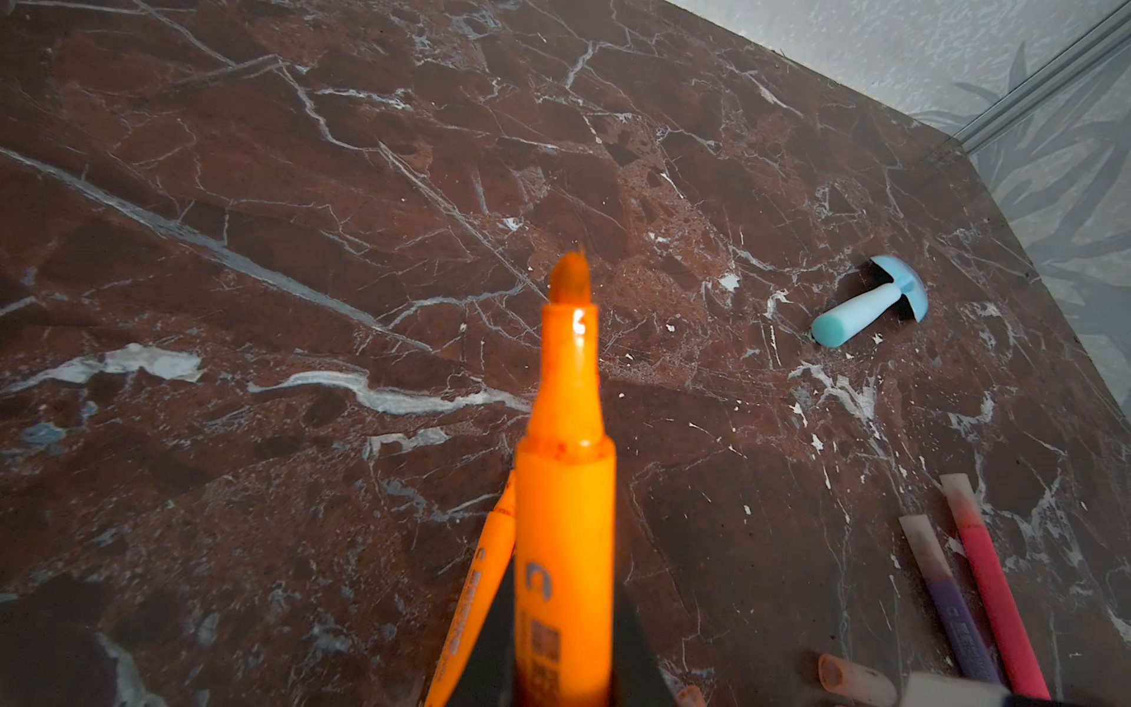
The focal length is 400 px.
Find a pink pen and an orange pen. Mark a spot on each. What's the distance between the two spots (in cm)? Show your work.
Pink pen: pixel (1015, 646), depth: about 25.1 cm
Orange pen: pixel (567, 455), depth: about 5.4 cm
Offset in the image plane: about 32.9 cm
Depth offset = 25.1 - 5.4 = 19.7 cm
Distance = sqrt(offset in the image plane^2 + depth offset^2) = sqrt(32.9^2 + 19.7^2) = 38.3 cm
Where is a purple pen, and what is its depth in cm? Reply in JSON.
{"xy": [968, 644], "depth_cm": 23.9}
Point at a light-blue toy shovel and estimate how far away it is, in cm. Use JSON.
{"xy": [838, 325], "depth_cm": 30.0}
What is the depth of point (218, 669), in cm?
13.6
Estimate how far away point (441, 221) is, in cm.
23.9
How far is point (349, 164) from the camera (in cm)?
23.2
